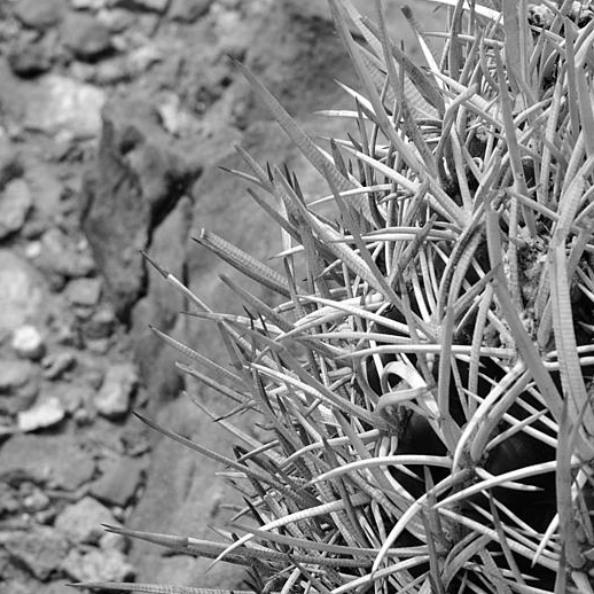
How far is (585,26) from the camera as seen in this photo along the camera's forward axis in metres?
0.93

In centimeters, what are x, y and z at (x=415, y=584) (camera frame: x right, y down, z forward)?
(8, 19, 90)

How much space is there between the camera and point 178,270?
1851mm

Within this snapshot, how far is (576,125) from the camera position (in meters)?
0.86

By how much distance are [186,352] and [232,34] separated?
4.32ft

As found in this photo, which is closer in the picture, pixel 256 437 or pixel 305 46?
pixel 256 437

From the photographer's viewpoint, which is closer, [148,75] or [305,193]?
[305,193]

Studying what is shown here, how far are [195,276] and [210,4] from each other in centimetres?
72

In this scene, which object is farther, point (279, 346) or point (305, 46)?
point (305, 46)

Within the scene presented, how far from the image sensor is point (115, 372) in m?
2.01

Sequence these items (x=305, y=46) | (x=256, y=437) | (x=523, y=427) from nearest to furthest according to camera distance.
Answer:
(x=523, y=427)
(x=256, y=437)
(x=305, y=46)

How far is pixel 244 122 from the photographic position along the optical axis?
2.00 meters

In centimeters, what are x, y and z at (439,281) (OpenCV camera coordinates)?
(10, -1, 92)

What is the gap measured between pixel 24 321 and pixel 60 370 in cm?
12

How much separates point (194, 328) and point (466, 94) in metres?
0.90

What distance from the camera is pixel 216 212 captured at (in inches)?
71.0

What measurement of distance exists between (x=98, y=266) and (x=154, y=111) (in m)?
0.26

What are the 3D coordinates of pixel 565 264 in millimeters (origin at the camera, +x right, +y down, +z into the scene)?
(164, -20, 809)

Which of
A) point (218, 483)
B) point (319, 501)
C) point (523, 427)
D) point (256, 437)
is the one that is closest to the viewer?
point (523, 427)

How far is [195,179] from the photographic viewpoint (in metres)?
1.88

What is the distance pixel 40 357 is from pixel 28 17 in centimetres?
69

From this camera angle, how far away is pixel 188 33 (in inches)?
91.1

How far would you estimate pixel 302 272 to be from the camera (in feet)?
4.06
